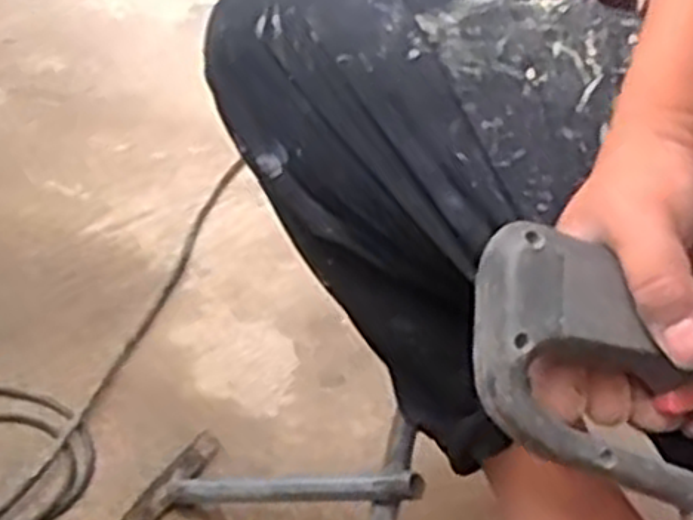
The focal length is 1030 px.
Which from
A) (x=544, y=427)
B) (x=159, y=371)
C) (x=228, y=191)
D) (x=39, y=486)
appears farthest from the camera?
(x=228, y=191)

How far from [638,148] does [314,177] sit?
0.197m

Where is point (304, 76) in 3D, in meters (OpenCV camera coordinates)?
(-0.024, -0.103, 0.576)

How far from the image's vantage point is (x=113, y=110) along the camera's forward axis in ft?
5.427

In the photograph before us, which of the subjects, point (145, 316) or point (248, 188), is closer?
point (145, 316)

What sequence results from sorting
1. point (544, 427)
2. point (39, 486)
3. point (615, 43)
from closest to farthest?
point (544, 427) → point (615, 43) → point (39, 486)

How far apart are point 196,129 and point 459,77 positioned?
1.077 m

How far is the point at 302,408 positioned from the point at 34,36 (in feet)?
3.743

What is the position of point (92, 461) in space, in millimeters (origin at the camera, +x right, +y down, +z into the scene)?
(-253, 201, 1043)

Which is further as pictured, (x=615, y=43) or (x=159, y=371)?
(x=159, y=371)

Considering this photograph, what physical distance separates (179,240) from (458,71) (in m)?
0.852

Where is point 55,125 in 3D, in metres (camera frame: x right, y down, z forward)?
(-0.461, -0.214, 1.644)

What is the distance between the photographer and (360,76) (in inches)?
22.19

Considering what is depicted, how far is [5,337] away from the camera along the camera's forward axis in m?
1.243

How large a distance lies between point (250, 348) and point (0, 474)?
0.293 m

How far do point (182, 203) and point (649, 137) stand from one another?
40.25 inches

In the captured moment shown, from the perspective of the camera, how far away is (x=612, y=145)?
0.468 metres

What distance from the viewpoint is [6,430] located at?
108.8 cm

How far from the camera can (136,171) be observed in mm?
1493

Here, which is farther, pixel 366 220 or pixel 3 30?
pixel 3 30

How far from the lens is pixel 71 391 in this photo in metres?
1.134

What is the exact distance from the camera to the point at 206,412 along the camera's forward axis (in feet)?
3.562

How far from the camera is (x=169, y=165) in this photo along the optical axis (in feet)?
4.923
